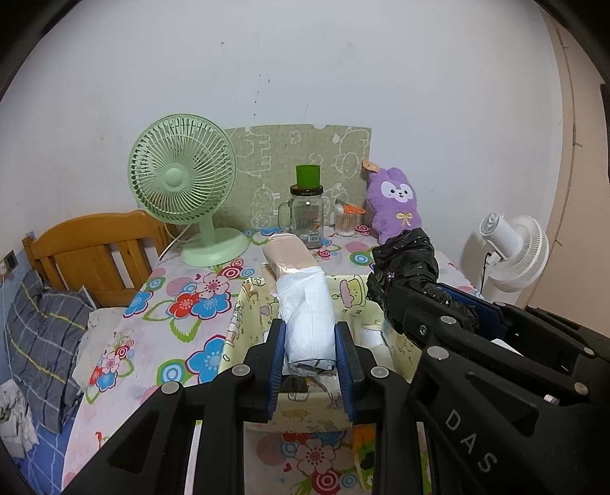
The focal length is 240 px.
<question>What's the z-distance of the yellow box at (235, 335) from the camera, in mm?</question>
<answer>Approximately 205 mm</answer>
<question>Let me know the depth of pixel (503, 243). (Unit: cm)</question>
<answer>Approximately 55.4 cm</answer>
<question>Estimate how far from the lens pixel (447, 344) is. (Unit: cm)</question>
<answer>Approximately 6.6 cm</answer>
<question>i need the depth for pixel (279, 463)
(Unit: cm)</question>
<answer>Approximately 17.0 cm</answer>
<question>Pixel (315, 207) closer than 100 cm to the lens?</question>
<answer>Yes</answer>
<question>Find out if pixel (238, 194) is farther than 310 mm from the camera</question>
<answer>Yes</answer>
